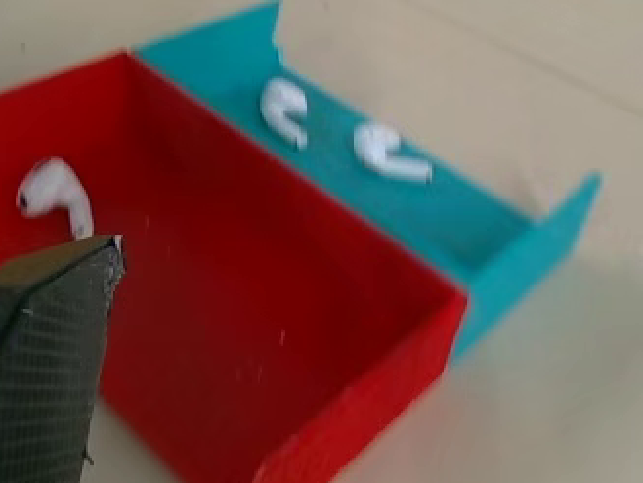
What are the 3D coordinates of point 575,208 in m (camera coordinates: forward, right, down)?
(0.252, 0.084, -0.011)

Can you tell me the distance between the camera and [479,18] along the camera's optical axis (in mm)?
412

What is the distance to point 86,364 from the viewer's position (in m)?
0.089

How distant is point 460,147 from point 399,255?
112 mm

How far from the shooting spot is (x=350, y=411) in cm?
18.6

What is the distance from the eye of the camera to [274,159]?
0.816ft

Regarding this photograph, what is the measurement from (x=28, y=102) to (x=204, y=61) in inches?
2.98

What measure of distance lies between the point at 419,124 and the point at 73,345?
0.862 ft

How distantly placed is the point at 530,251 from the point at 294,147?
0.107 meters

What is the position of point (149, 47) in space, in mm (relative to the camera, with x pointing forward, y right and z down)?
(279, -62, -70)

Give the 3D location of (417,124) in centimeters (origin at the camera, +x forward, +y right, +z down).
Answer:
(33.0, 4.1, -5.1)

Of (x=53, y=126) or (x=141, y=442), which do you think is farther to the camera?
(x=53, y=126)

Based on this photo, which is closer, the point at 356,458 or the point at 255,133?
the point at 356,458

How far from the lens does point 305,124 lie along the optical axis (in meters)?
0.313

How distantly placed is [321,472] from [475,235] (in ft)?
0.372

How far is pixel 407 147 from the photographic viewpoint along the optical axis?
310 mm

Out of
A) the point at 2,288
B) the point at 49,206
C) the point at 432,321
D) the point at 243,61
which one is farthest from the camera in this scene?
the point at 243,61

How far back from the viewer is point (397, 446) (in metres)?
0.210

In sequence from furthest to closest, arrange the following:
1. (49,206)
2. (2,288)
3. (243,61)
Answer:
1. (243,61)
2. (49,206)
3. (2,288)

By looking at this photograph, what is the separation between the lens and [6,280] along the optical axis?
0.079m

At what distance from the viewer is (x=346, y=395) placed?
0.180 metres

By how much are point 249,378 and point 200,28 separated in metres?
0.143
